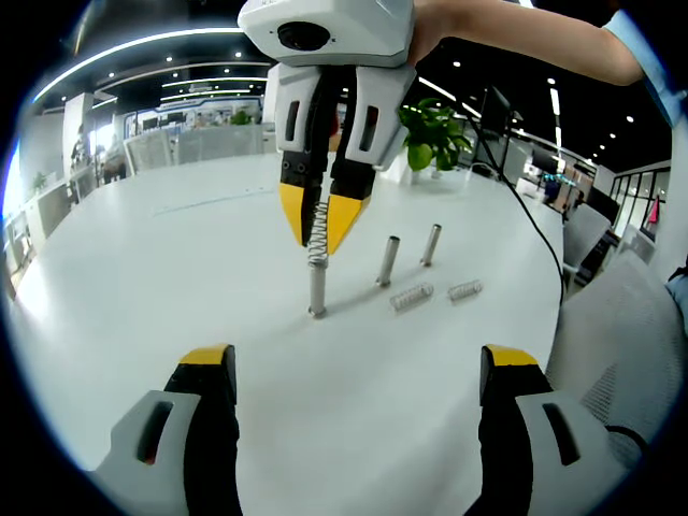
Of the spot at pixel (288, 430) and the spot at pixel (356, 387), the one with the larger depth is the spot at pixel (356, 387).
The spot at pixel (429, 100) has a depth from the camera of 535 millimeters.
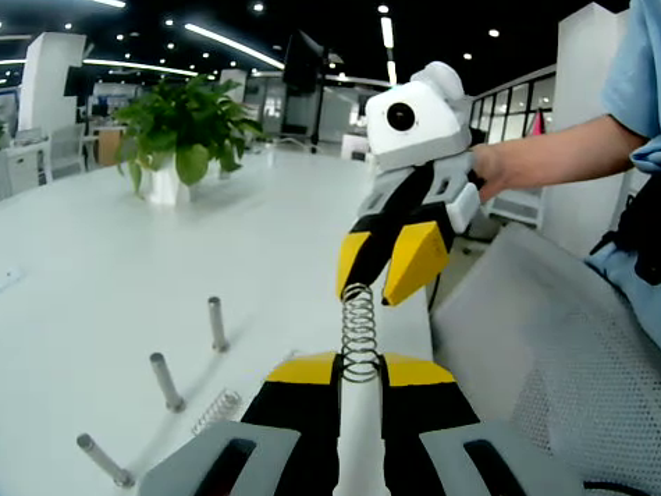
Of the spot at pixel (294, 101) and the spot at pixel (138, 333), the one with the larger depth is the spot at pixel (294, 101).
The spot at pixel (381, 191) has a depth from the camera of 213 millimeters.
